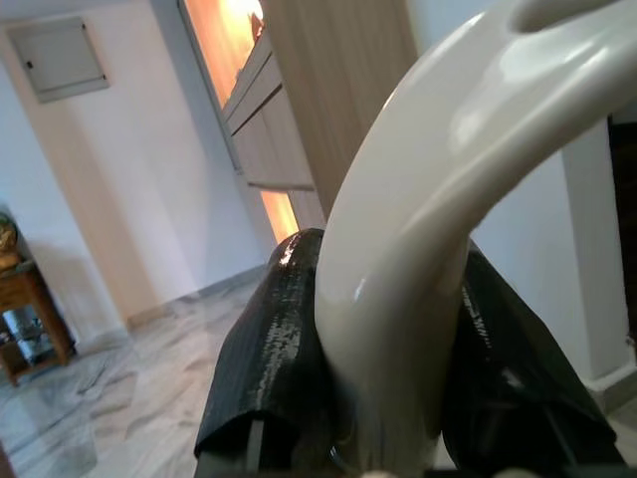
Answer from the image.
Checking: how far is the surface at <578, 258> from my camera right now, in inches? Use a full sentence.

Along the camera's viewing axis, the surface at <578, 258> is 36.2 in out.

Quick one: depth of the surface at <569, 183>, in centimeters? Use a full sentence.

The distance between the lens and the surface at <569, 183> is 88.6 cm.

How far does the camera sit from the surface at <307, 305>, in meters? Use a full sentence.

The estimated depth of the surface at <307, 305> from the camera is 0.063 m.

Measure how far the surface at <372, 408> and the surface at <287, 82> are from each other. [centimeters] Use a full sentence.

The estimated distance from the surface at <287, 82> to the surface at <372, 408> is 111.4 cm.

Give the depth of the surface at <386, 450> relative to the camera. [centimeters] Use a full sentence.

The distance from the camera to the surface at <386, 450> is 6.5 cm.

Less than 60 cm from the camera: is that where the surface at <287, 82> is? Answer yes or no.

no

